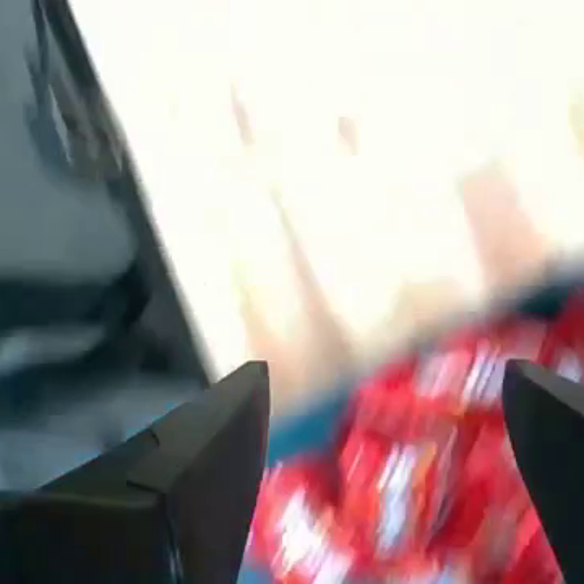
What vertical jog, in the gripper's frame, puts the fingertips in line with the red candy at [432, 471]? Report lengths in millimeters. 124 mm down
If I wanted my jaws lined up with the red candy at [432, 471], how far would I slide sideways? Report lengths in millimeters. 34 mm right
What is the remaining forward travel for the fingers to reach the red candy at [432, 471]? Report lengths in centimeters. 12.3 cm
